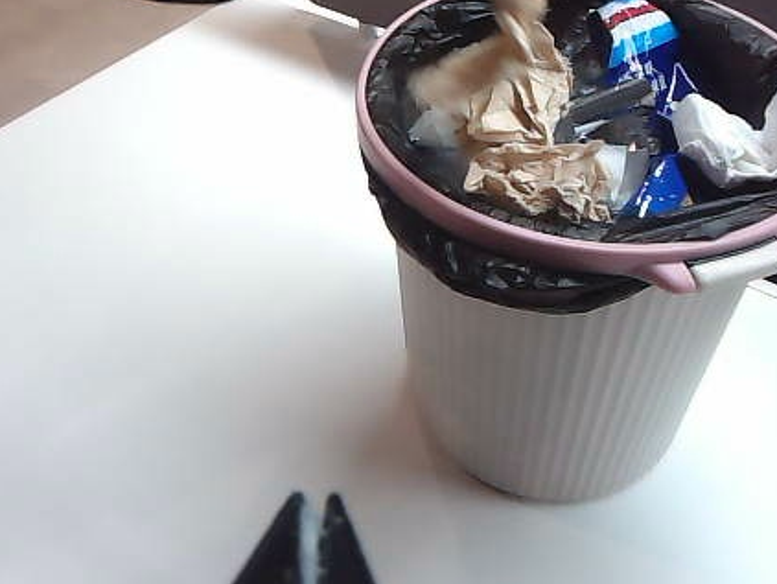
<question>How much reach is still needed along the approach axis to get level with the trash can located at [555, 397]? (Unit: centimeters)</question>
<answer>roughly 26.3 cm</answer>
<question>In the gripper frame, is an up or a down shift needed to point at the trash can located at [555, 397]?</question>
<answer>down</answer>
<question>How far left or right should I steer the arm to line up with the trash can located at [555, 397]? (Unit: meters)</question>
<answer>right 0.093 m</answer>
